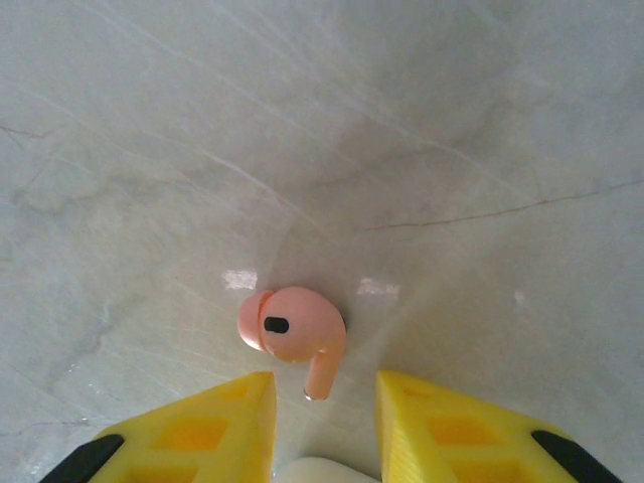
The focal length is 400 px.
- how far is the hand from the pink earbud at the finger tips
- 23 mm
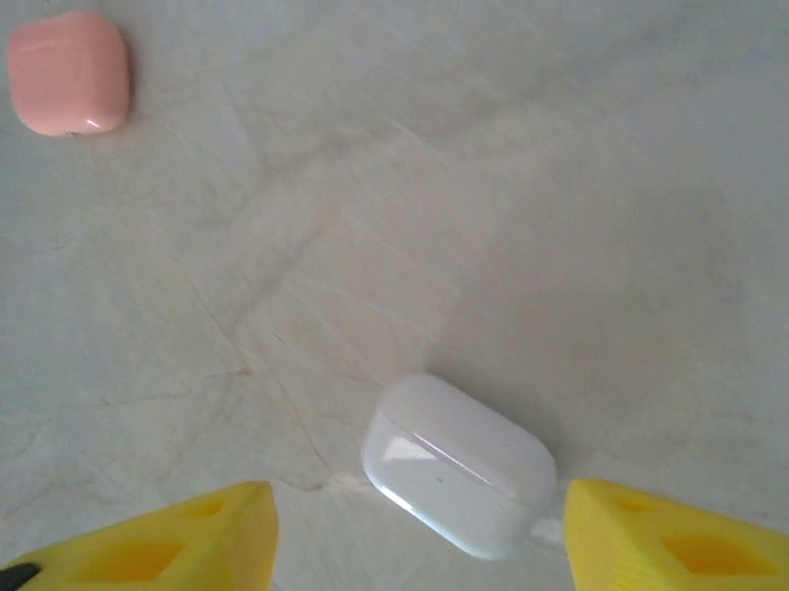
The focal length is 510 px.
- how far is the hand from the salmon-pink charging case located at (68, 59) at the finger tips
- 218 mm
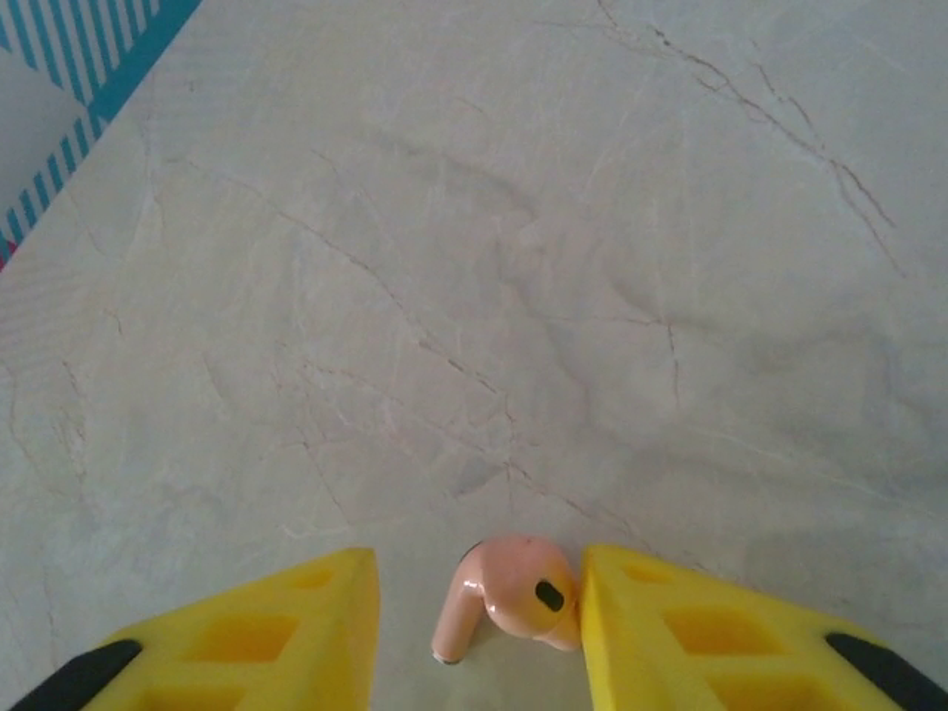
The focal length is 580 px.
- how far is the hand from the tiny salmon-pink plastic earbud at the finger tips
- 8 mm
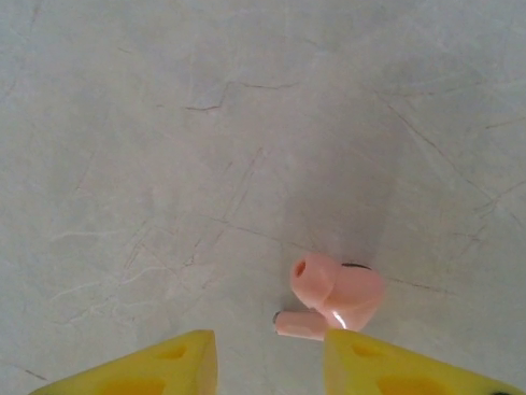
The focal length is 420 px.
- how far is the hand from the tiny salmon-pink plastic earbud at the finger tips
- 23 mm
